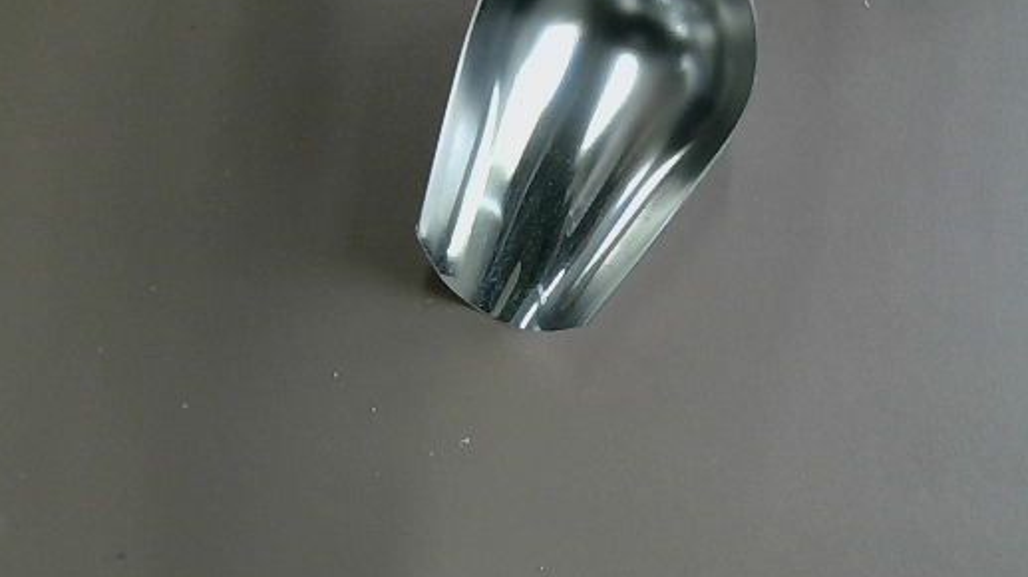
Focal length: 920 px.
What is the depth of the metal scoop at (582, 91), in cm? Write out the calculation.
True size ≈ 9.7 cm
Edge pixels: (462, 51), (724, 139)
Size in pixels = √((724 − 462)² + (139 − 51)²) = 276 px
Distance = focal length × true size ÷ size in pixels = 920 × 9.7 ÷ 276 = 32.3 cm
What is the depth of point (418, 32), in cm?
34.6
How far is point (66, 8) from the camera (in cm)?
33.5
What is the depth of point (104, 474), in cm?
33.1
